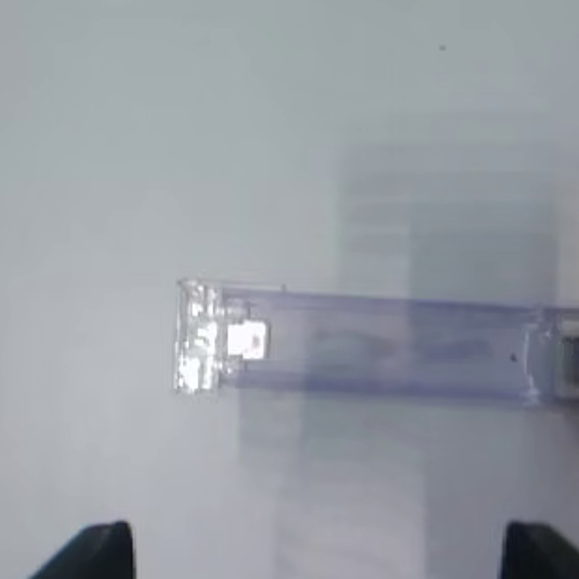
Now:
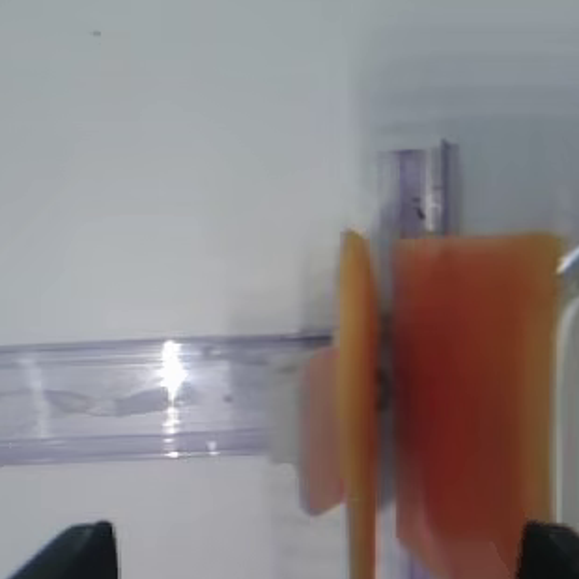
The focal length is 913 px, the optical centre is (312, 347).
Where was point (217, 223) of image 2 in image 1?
[522, 213]
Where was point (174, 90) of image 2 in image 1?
[502, 105]
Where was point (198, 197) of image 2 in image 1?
[510, 190]
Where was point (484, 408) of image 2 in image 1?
out of view
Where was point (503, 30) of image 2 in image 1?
out of view
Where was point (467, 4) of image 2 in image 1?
out of view
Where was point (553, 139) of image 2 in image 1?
out of view
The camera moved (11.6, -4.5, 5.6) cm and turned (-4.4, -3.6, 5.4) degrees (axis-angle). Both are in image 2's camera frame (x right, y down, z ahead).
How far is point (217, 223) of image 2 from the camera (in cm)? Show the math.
In image 1: (522, 213)
Lens distortion: small
Corrected for the turn = (522, 213) rotated by (4.4, 3.6, -5.4) degrees = (570, 115)
Parallax in x = 570 − 217 = 353 px
Pixels from centre = 570 − 312 = 258 px
Depth = (focal length × move right − pixels from centre × move ahead) ÷ parallax = (913 × 11.6 − 258 × 5.6) ÷ 353 = (10590.8 − 1444.8) ÷ 353 = 9146 ÷ 353 = 25.9 cm
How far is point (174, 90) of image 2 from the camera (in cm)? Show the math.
In image 1: (502, 105)
Lens distortion: small
Corrected for the turn = (502, 105) rotated by (4.4, 3.6, -5.4) degrees = (540, 4)
Parallax in x = 540 − 174 = 366 px
Pixels from centre = 540 − 312 = 228 px
Depth = (focal length × move right − pixels from centre × move ahead) ÷ parallax = (913 × 11.6 − 228 × 5.6) ÷ 366 = (10590.8 − 1276.8) ÷ 366 = 9314 ÷ 366 = 25.4 cm
